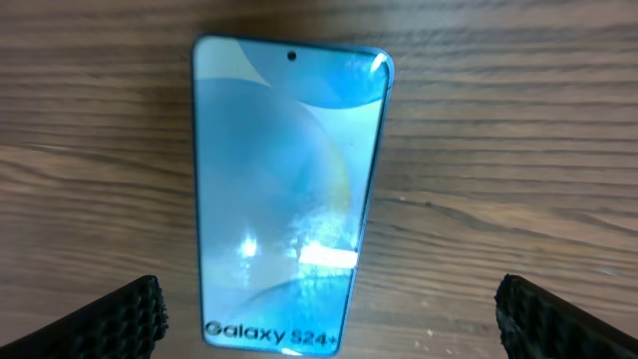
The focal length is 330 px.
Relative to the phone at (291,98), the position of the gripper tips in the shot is lower.
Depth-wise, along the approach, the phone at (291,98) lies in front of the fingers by 53 mm.
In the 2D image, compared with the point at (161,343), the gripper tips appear higher.
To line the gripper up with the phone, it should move 10 mm to the left and 46 mm up.
